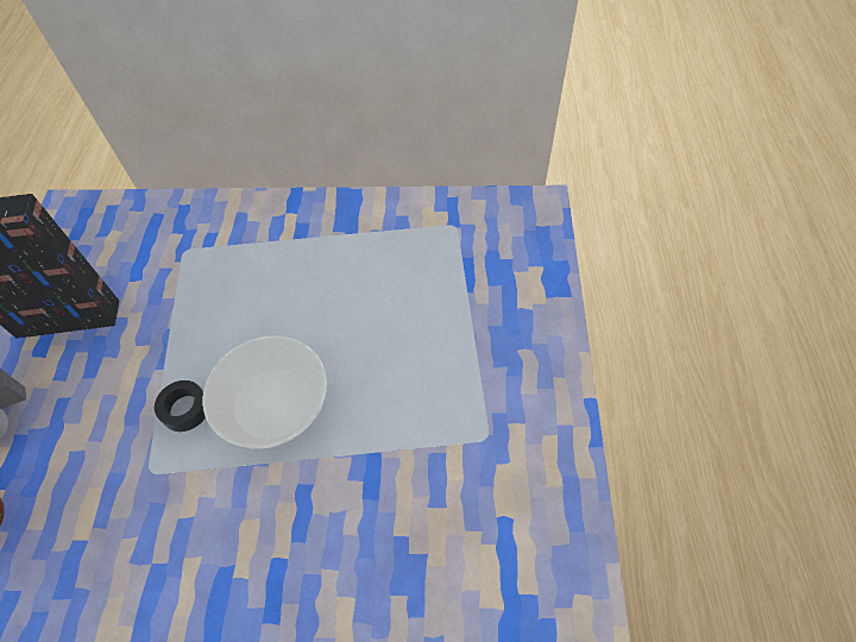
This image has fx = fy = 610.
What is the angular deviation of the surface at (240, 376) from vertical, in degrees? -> About 40 deg
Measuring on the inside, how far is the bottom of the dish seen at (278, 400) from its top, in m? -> About 0.033 m
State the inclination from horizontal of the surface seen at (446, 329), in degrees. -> About 0 deg
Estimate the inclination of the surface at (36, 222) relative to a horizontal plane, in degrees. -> About 90 deg
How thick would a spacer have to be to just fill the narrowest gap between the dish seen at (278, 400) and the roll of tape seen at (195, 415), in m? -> About 0.012 m
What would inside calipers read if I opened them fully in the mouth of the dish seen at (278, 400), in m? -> About 0.124 m
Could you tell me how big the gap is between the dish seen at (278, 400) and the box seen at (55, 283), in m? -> About 0.164 m
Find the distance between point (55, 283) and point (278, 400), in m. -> About 0.264 m
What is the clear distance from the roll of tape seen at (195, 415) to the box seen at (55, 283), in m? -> About 0.127 m
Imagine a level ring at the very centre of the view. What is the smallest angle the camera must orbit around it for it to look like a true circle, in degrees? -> About 32 deg
